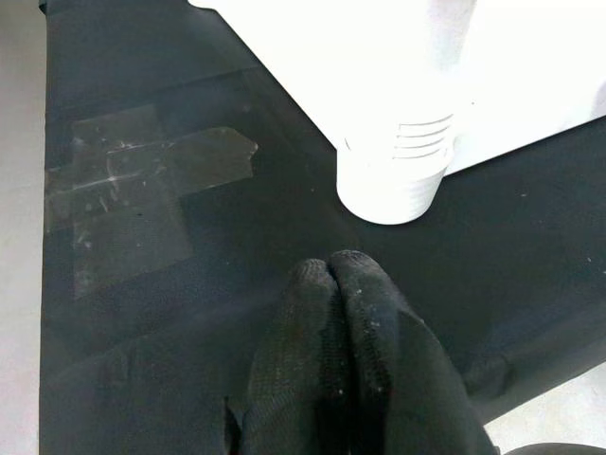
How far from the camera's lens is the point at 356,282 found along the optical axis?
0.075 m

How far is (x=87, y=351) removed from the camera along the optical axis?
167 millimetres

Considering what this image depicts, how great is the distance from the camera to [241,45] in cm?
33.6

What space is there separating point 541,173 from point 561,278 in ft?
0.231

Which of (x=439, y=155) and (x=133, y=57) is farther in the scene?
(x=133, y=57)

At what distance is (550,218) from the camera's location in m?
0.208

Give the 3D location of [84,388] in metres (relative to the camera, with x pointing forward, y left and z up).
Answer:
(0.158, 0.091, -0.065)

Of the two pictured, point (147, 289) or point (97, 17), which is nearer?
point (147, 289)

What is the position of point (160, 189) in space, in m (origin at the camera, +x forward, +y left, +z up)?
(0.228, 0.086, 0.023)

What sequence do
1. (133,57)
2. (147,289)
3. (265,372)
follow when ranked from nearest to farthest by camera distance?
(265,372), (147,289), (133,57)

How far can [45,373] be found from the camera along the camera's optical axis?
0.163m

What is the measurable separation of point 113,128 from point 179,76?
0.072 metres

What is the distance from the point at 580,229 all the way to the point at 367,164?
121 mm

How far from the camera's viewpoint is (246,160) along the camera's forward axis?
9.40 inches

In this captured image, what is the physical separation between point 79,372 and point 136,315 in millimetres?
31

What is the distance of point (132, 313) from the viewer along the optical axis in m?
0.179

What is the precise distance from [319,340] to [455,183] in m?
0.184

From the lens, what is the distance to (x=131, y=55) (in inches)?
12.98

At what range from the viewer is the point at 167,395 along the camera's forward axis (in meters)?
0.156

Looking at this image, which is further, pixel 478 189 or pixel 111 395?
pixel 478 189

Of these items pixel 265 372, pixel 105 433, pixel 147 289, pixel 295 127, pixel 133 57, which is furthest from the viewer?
pixel 133 57

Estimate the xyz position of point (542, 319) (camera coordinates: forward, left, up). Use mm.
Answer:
(174, -106, -41)

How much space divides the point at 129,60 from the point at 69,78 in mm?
49
